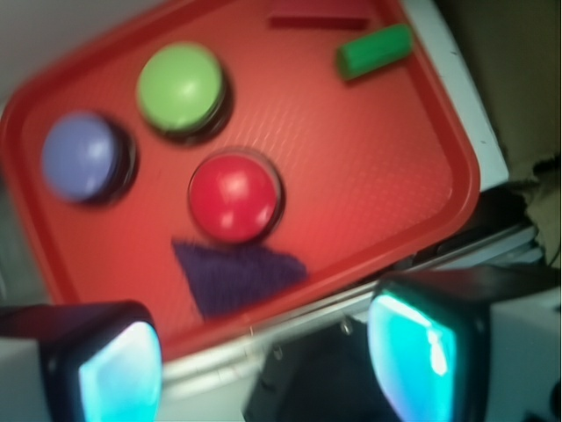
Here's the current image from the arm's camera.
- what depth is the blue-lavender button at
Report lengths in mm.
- 248 mm
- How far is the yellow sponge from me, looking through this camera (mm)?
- I can't tell, because I don't see any yellow sponge.
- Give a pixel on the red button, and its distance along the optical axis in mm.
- 233,196, 236 mm
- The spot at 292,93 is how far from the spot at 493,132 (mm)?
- 198 mm
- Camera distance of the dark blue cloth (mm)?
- 253 mm
